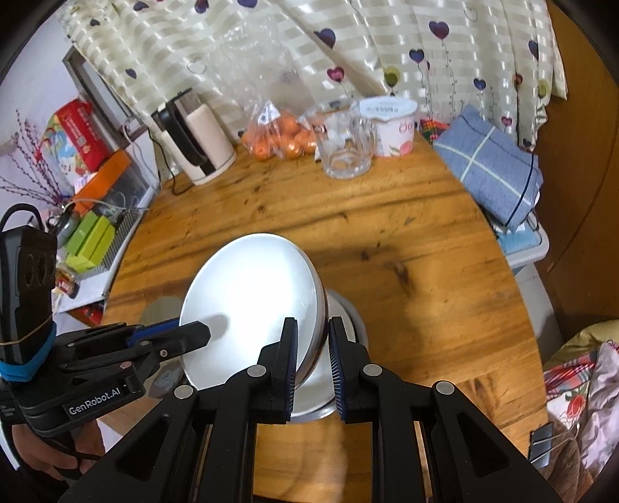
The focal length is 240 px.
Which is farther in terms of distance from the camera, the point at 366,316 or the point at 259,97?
the point at 259,97

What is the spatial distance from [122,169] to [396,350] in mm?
941

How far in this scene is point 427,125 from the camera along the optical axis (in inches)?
23.99

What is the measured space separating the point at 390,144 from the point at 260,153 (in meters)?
0.278

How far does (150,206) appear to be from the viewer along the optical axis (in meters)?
0.625

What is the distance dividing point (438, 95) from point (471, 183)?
320 millimetres

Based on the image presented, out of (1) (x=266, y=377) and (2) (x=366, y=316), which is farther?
(2) (x=366, y=316)

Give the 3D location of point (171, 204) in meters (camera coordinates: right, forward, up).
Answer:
(-0.374, 0.554, 0.157)

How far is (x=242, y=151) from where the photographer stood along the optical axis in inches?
22.97

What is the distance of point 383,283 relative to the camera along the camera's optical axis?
249 millimetres

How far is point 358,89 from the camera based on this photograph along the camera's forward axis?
0.530 meters

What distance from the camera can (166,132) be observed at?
0.423 meters

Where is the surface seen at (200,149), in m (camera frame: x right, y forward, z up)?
(-0.252, 0.467, 0.264)

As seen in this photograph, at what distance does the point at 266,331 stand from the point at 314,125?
0.917ft

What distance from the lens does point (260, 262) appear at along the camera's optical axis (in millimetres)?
165

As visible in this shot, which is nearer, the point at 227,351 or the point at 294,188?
the point at 227,351

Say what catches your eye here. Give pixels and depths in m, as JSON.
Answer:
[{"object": "folded blue cloth", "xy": [491, 170], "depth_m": 0.453}, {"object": "yogurt tub", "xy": [391, 124], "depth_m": 0.304}]

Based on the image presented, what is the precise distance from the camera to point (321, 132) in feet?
0.987
